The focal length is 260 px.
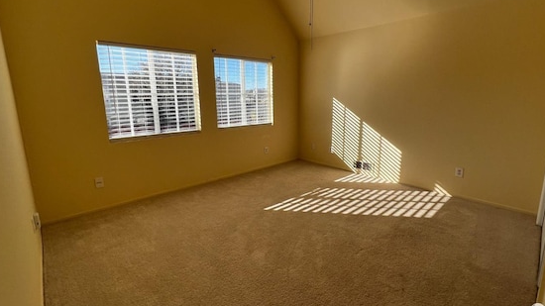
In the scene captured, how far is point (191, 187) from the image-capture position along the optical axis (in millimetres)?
3719

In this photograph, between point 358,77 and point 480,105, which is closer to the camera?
point 480,105

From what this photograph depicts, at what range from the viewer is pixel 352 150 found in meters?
4.28

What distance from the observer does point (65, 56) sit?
262 cm

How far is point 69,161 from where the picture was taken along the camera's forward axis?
2795 mm

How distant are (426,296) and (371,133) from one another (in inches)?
104

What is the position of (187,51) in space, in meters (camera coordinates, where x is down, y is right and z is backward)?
(-1.34, -1.11, -3.39)

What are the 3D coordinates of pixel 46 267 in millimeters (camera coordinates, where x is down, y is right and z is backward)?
(858, -1695, -2035)

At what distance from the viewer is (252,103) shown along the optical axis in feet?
14.2

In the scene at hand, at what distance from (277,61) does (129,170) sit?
2.85 m

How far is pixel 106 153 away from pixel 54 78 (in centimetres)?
88

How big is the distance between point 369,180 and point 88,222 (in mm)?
3556

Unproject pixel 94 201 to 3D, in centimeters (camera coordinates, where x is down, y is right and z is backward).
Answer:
(54, -200, -301)

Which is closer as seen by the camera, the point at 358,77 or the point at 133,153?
the point at 133,153

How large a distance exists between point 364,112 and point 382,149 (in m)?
0.63

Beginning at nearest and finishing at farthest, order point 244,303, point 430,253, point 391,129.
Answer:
point 244,303 < point 430,253 < point 391,129

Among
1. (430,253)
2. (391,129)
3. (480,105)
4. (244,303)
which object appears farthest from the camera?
(391,129)

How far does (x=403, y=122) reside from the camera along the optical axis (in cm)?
353

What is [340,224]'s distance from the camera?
8.50 ft

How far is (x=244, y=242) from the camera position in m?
2.33

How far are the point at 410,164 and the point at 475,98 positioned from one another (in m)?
1.12

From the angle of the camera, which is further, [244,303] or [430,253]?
[430,253]

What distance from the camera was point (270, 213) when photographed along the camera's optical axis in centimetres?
287
